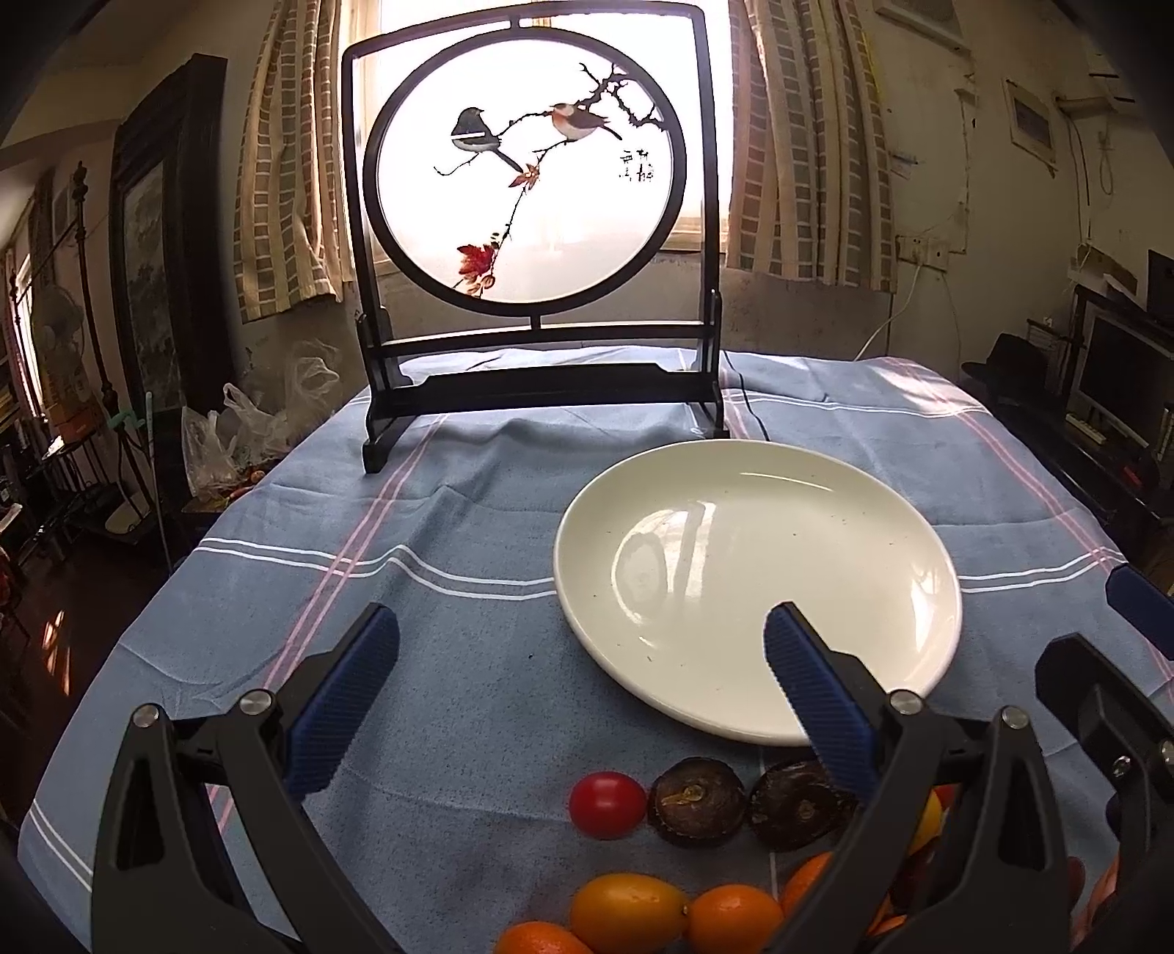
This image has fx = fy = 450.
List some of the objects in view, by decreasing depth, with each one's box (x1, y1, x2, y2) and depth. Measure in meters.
1. clear plastic bag: [224, 341, 340, 473]; 0.973 m
2. clear plastic bag: [181, 406, 241, 499]; 0.864 m
3. round black framed screen: [363, 27, 686, 316]; 0.334 m
4. white plate: [554, 440, 961, 745]; 0.275 m
5. red cherry tomato: [569, 771, 646, 840]; 0.139 m
6. dried brown mushroom: [648, 757, 746, 848]; 0.138 m
7. dried brown mushroom: [748, 760, 856, 851]; 0.128 m

